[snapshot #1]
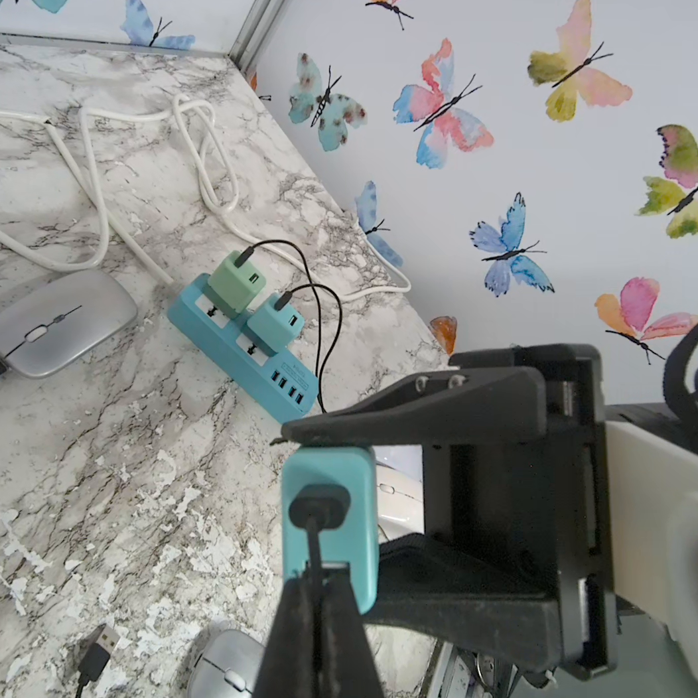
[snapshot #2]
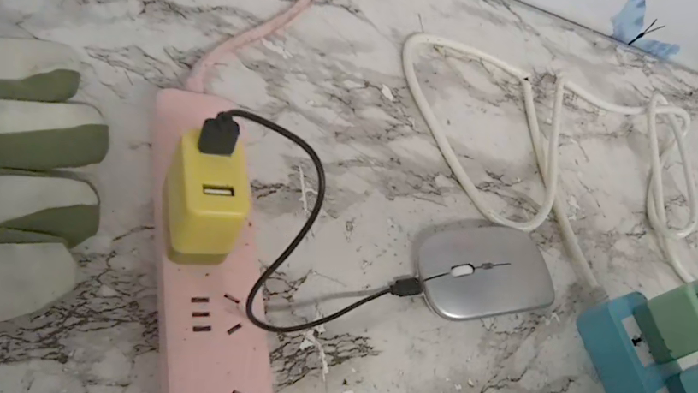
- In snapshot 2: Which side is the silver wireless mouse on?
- right
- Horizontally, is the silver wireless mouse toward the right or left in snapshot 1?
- left
